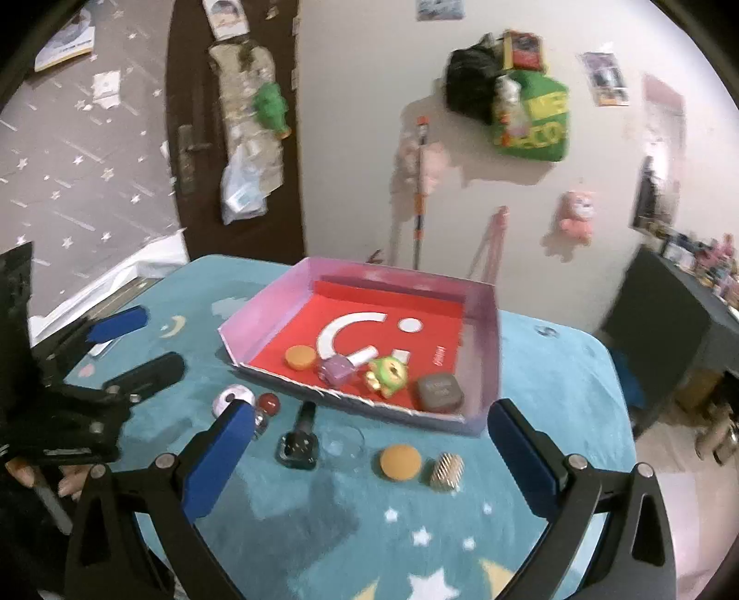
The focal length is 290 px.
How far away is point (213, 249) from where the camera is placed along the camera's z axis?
974 millimetres

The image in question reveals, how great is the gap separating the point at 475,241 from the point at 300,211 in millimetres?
952

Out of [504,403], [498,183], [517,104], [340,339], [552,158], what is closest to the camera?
[504,403]

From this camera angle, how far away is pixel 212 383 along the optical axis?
1.054ft

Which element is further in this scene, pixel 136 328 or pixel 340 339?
pixel 340 339

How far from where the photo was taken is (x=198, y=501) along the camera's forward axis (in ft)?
0.188

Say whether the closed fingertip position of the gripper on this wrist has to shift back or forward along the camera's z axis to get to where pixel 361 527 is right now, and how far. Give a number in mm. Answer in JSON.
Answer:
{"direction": "forward", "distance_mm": 64}

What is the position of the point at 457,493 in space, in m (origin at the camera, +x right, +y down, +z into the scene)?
(0.079, 0.158, 0.215)

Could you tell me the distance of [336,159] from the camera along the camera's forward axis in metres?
1.266

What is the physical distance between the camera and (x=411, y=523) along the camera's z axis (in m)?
0.195

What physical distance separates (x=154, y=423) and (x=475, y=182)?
1351 mm

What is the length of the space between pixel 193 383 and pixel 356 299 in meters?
0.284

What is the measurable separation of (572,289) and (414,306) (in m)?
1.221

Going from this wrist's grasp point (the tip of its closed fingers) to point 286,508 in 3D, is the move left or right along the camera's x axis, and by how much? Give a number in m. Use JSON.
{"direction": "left", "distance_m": 0.075}

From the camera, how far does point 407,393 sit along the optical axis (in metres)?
0.314

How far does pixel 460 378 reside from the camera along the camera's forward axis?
13.13 inches

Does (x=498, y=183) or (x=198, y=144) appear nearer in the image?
(x=198, y=144)

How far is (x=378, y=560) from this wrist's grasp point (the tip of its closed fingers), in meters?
0.162

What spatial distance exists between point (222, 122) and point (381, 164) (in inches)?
29.75

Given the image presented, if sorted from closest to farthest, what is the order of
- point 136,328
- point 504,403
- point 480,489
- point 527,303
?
1. point 504,403
2. point 136,328
3. point 480,489
4. point 527,303

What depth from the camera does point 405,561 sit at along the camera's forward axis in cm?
16.5

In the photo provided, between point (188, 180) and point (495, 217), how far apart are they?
128.1 centimetres

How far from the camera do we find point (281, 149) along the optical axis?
1107 millimetres

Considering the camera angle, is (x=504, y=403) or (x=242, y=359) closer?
(x=504, y=403)

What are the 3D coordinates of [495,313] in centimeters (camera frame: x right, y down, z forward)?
(16.2, -0.9, 34.1)

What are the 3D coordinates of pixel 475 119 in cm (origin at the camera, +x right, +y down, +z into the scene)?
(44.6, -85.5, 91.8)

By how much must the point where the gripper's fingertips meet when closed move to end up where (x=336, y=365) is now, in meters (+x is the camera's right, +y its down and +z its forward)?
(-0.041, 0.016, 0.196)
